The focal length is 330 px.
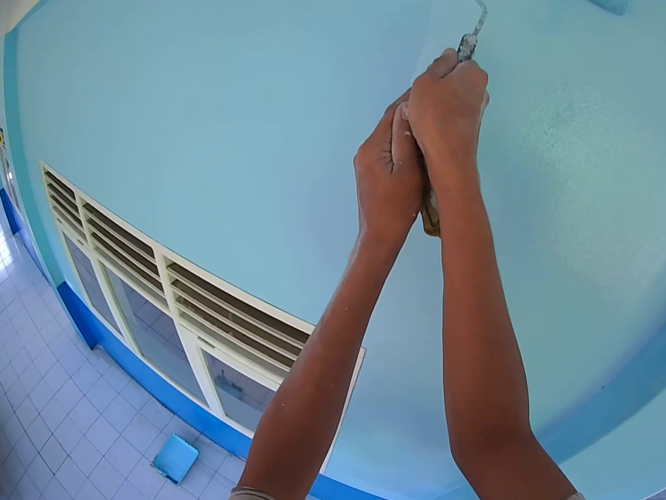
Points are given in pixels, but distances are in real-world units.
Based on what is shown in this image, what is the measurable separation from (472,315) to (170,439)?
2.782m

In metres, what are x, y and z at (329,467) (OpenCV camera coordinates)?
(-0.051, 1.044, 1.314)

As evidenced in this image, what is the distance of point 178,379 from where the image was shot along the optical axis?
1737mm

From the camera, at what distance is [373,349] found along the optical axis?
0.700 meters

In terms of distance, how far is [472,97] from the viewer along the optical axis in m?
0.227

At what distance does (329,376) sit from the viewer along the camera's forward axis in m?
0.268

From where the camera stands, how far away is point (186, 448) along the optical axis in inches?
78.58

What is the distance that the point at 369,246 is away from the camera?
277 mm

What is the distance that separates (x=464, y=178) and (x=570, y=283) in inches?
12.82

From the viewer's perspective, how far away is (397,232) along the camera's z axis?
27.5cm

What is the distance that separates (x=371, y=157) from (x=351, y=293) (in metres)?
0.117

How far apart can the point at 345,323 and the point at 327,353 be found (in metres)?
0.031

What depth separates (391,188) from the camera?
264 millimetres

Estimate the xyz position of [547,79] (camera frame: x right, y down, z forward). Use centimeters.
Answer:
(26.1, -21.8, 29.9)

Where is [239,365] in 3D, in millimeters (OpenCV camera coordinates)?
(-328, 389, 1026)

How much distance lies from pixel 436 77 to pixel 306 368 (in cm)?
27.4

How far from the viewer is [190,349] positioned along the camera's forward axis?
1.223m
